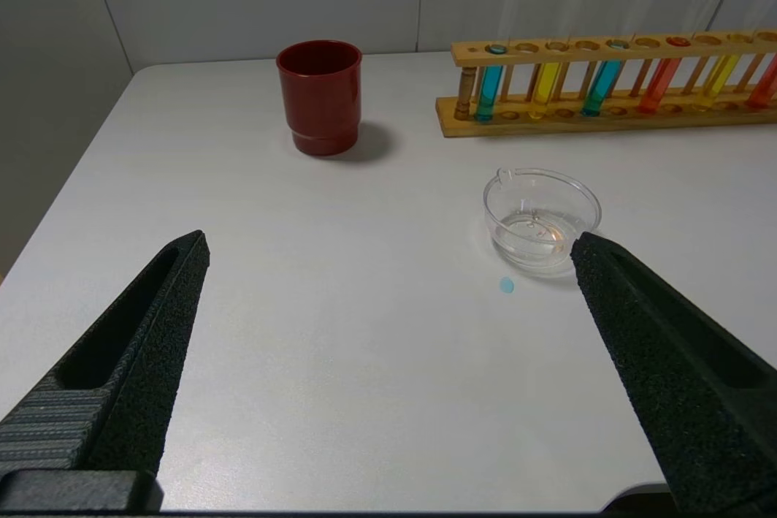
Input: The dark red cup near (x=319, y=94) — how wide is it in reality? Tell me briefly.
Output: Best guess: 7.5 centimetres.
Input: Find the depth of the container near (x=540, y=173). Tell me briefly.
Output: It's about 40.4 centimetres away.
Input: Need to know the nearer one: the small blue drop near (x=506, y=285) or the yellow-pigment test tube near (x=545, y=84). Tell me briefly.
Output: Should be the small blue drop.
